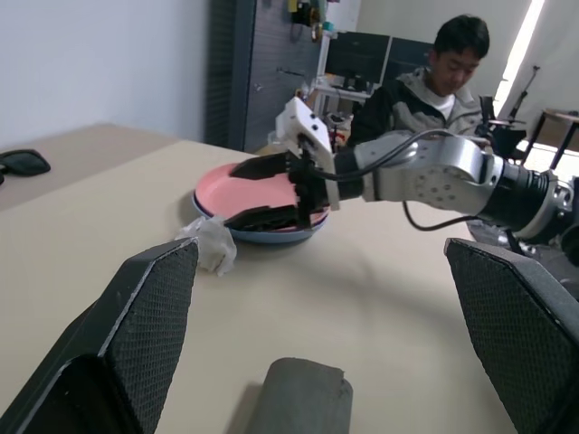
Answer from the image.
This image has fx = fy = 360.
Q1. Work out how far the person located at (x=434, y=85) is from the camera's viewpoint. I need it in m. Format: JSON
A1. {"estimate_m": 1.187}

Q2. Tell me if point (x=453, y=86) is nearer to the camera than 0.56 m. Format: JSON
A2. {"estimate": false}

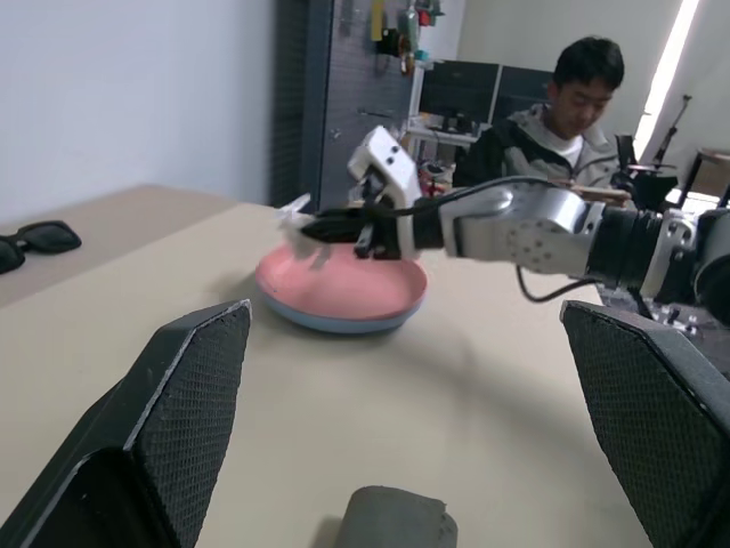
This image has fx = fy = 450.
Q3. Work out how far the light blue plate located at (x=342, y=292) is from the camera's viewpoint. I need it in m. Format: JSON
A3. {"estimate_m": 0.514}

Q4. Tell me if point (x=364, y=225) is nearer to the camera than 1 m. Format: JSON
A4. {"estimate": true}

